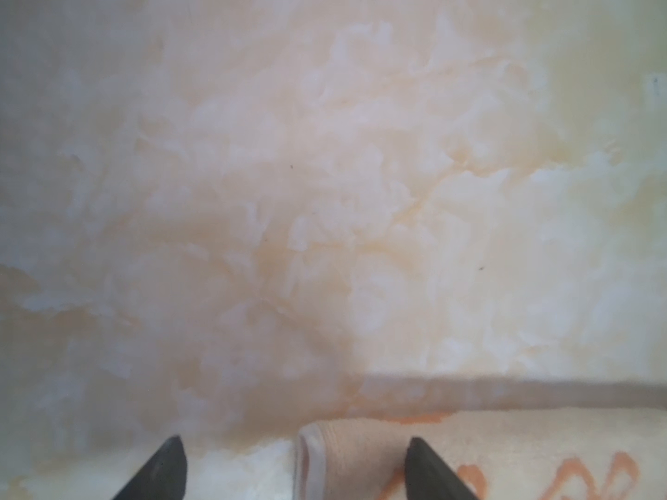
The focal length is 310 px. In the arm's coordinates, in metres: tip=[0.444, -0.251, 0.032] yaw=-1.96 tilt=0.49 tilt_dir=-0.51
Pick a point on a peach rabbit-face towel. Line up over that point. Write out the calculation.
Peach rabbit-face towel: at (597, 482)
Where the gripper would land: (287, 423)
Offset right in the image ≈ 0.110 m
Offset up in the image ≈ -0.018 m
Image right, in the arm's axes = (cos(yaw), sin(yaw)) = (cos(-1.96), sin(-1.96)) = (-0.379, -0.925)
Image up, in the arm's axes = (-sin(yaw), cos(yaw)) = (0.925, -0.379)
Move = offset right × image right + offset up × image up = 0.110 × (-0.379, -0.925) + (-0.018) × (0.925, -0.379) = (-0.058, -0.095) m
New position = tip + move = (0.444, -0.251) + (-0.058, -0.095) = (0.386, -0.346) m
Length of the move = √((-0.058)² + (-0.095)²) = 0.111 m
Lined up to begin with (within 0.02 m)? 0.111 ≥ 0.02, so no
